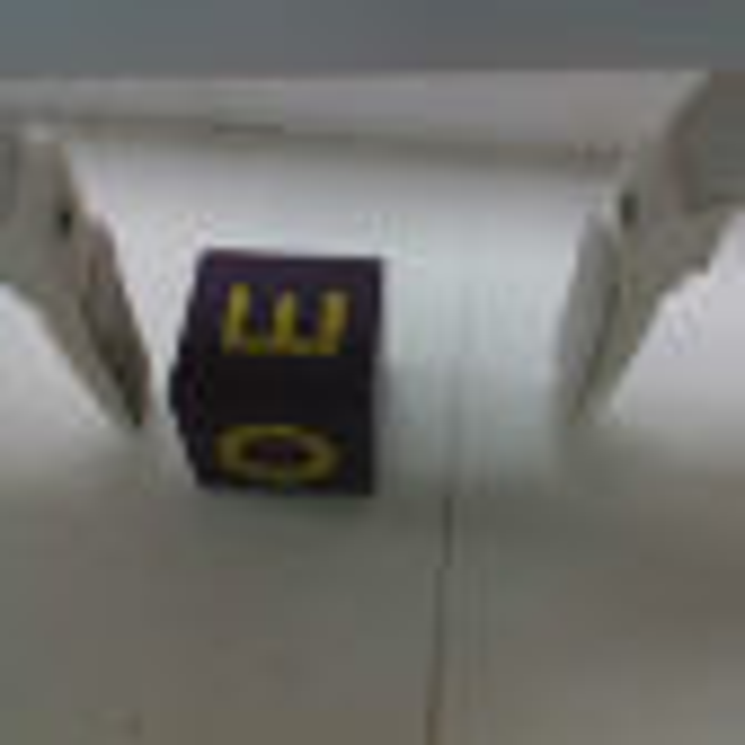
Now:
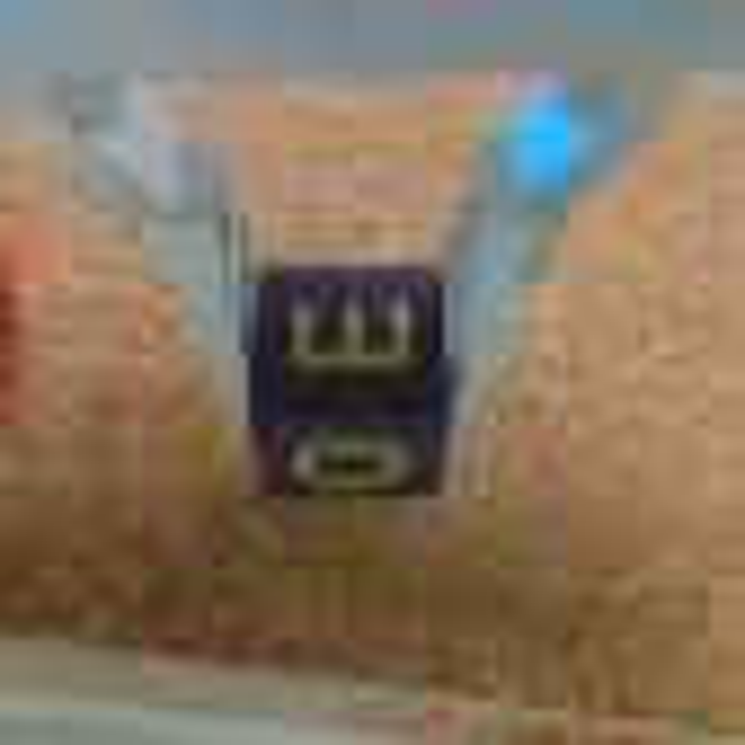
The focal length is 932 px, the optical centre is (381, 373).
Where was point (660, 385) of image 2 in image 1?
out of view
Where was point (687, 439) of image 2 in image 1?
out of view
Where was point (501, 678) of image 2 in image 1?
out of view
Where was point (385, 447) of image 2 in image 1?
moved
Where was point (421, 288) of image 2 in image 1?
moved
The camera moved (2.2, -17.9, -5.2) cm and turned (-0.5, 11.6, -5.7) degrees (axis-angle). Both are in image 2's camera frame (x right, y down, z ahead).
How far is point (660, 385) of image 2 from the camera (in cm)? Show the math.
In image 1: out of view, so can't triangulate
Depth ≈ 26.6 cm
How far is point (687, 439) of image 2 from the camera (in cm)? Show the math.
In image 1: out of view, so can't triangulate
Depth ≈ 25.7 cm
